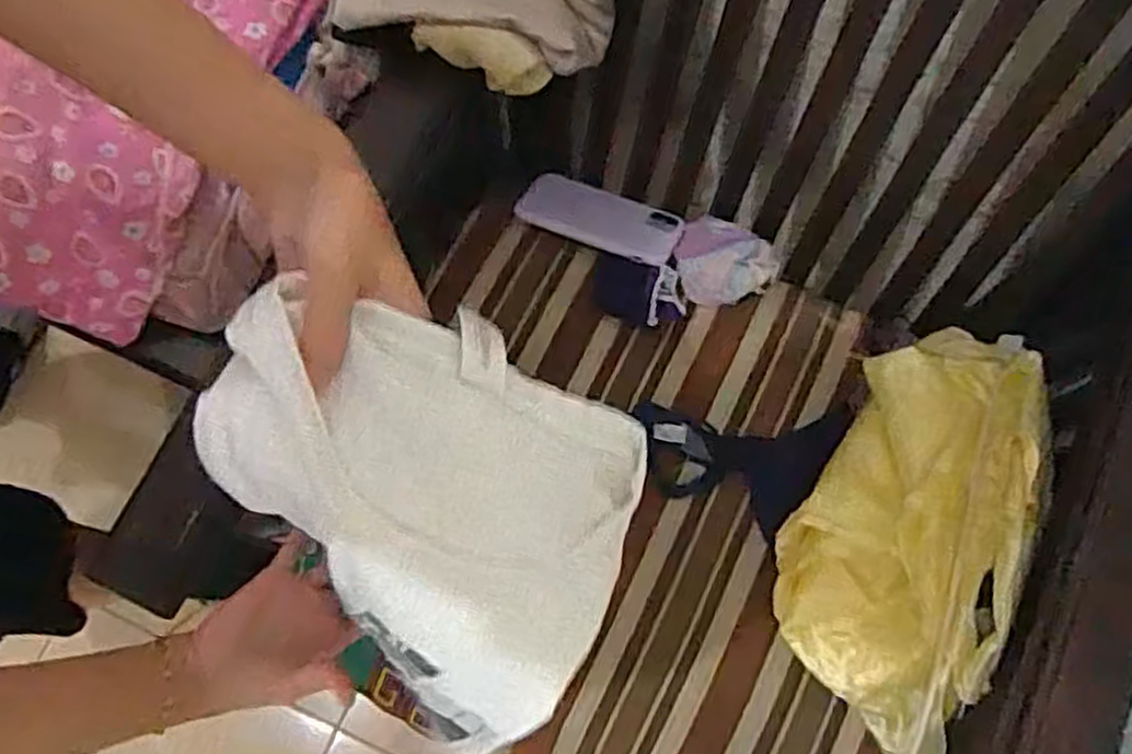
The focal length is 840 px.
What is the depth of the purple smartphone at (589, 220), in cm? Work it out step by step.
Edge pixels: (523, 193), (675, 248)
Real span across the line of sight ≈ 15.5 cm
Apparent span = √((675 - 523)² + (248 - 193)²) = 162 px
Distance from the camera = focal length · real span / apparent span = 840 · 15.5 / 162 = 80.4 cm
